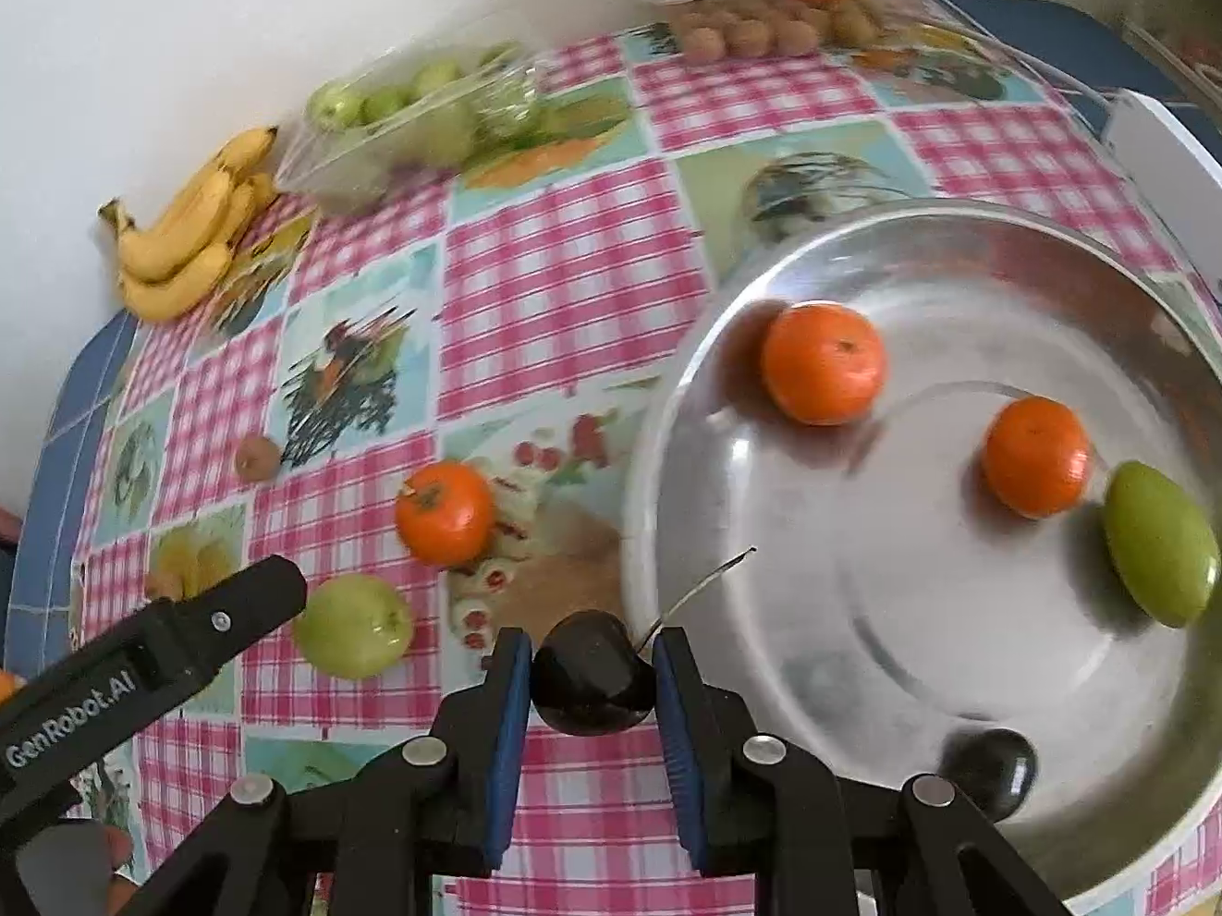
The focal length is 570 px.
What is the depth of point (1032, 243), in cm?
14.1
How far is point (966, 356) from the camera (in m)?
0.165
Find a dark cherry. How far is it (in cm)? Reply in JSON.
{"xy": [588, 677], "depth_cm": 11.1}
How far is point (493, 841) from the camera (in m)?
0.066
